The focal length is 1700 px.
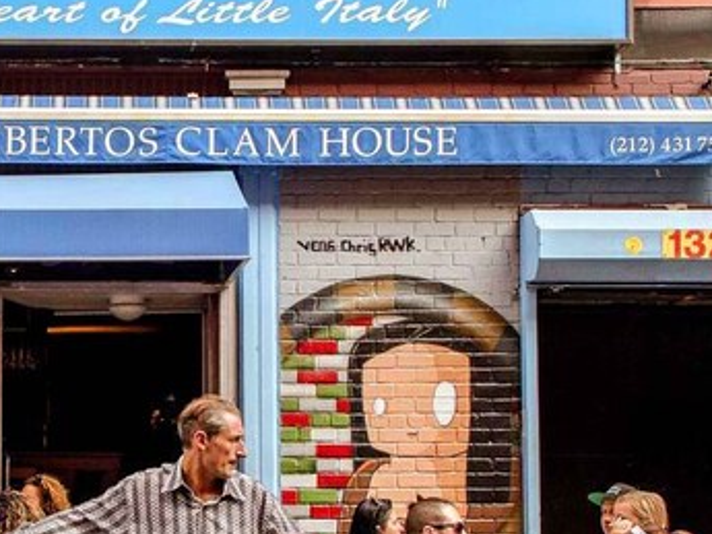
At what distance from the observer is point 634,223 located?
413 inches

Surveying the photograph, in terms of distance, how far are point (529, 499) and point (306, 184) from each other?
2375 millimetres

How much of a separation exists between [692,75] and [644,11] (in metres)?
0.50

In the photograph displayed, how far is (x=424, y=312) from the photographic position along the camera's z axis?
10.7 meters

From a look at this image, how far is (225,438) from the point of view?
5638 mm

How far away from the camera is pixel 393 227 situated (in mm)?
10723

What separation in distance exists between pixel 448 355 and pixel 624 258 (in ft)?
3.92

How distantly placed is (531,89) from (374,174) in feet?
3.75

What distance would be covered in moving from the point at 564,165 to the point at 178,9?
2575 mm

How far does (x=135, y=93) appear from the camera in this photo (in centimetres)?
1066

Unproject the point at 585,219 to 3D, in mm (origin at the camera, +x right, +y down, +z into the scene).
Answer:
(1341, -274, 10482)

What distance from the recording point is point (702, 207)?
11005 millimetres

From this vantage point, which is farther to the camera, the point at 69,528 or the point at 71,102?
the point at 71,102

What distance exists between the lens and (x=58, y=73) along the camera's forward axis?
10574mm

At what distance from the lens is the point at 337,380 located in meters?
10.6

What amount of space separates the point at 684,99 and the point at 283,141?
247cm

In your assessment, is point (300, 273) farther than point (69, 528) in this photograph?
Yes

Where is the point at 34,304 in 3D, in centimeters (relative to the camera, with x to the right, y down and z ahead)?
(-205, 23, 1072)

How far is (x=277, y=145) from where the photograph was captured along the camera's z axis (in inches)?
405

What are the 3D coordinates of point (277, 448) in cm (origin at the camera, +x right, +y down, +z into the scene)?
(-48, 111, 1044)

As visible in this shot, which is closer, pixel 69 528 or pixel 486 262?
pixel 69 528
